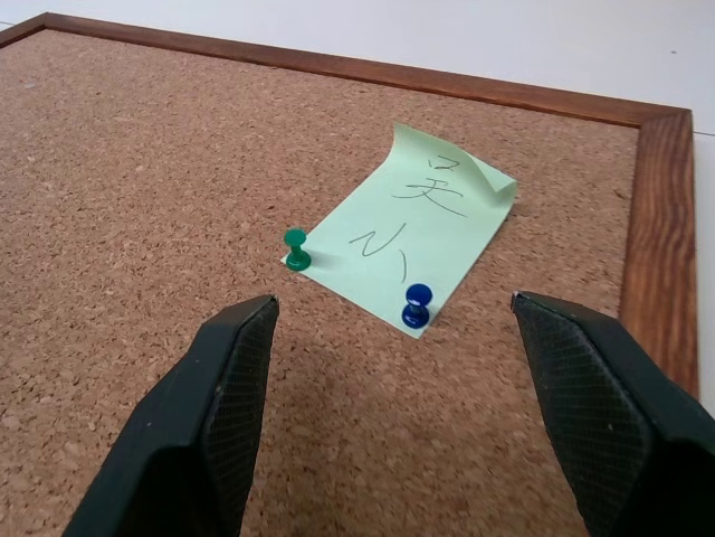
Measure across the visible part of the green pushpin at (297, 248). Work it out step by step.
Real size ≈ 1.3 cm
Endpoints: (295, 228), (299, 269)
Size in the image = √((299 - 295)² + (269 - 228)²) = 41 px
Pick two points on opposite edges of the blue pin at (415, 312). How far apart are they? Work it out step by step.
Real size ≈ 1.2 cm
Endpoints: (413, 328), (421, 284)
Size in the image = √((421 - 413)² + (328 - 284)²) = 45 px
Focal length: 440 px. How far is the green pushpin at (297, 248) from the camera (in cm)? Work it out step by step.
Depth = focal length × real size / size in the image = 440 × 1.3 / 41 = 14.0 cm
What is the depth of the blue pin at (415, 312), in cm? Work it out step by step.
Depth = focal length × real size / size in the image = 440 × 1.2 / 45 = 11.7 cm
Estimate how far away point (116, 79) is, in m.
0.230
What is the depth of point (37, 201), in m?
0.165
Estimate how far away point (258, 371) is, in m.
0.092
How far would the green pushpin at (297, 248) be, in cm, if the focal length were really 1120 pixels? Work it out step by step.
Depth = focal length × real size / size in the image = 1120 × 1.3 / 41 = 35.5 cm
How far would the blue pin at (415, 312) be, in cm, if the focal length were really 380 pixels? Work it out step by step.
Depth = focal length × real size / size in the image = 380 × 1.2 / 45 = 10.1 cm
